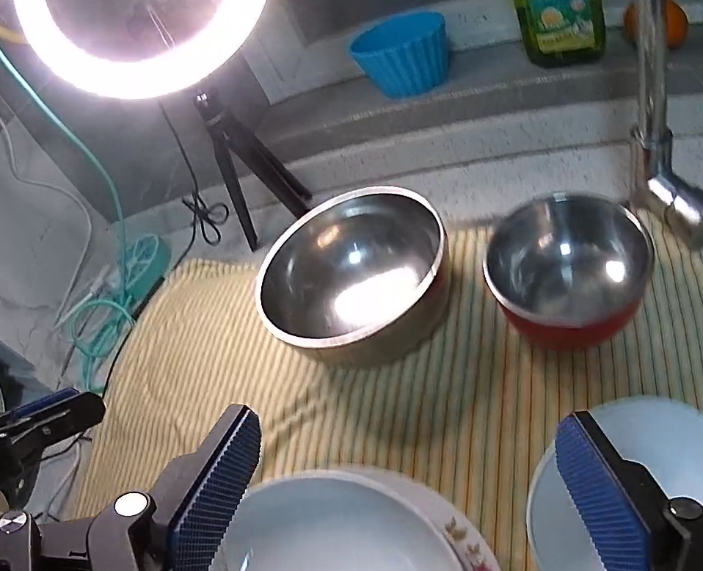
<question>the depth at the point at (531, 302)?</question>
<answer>29.1 centimetres.</answer>
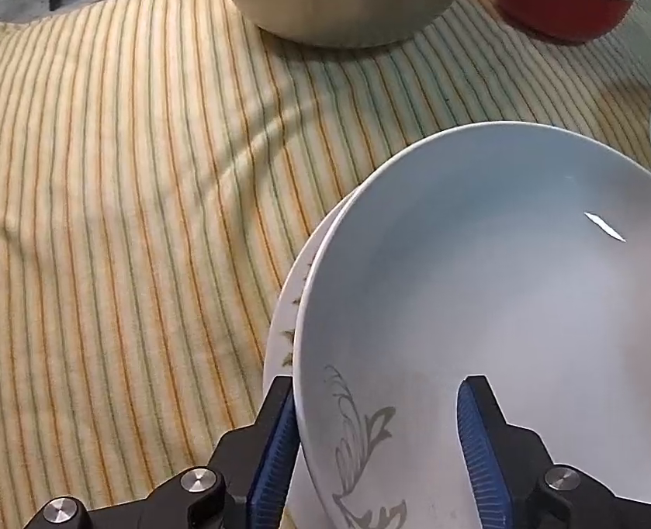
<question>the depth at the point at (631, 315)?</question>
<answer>15.9 centimetres.</answer>
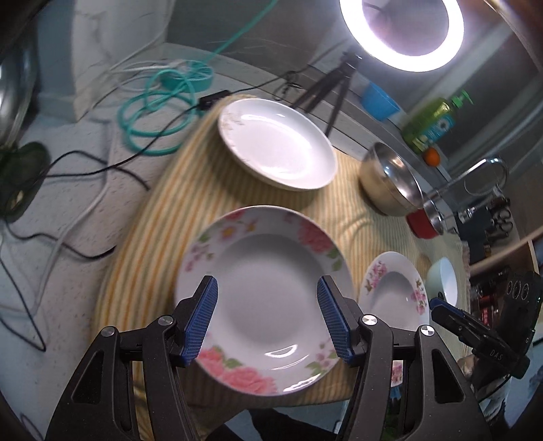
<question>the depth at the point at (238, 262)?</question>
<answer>19.0 centimetres.</answer>
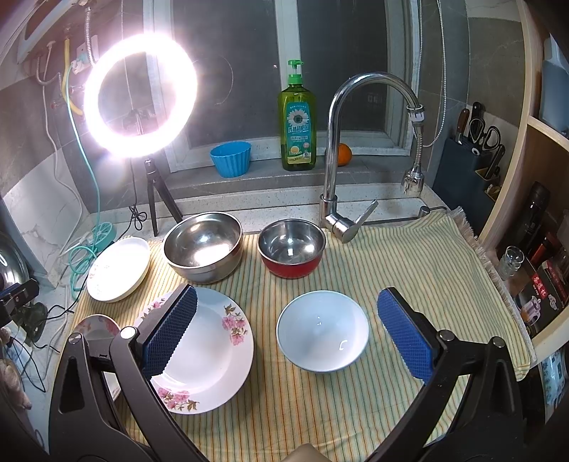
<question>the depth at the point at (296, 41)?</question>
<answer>42.1 centimetres.</answer>
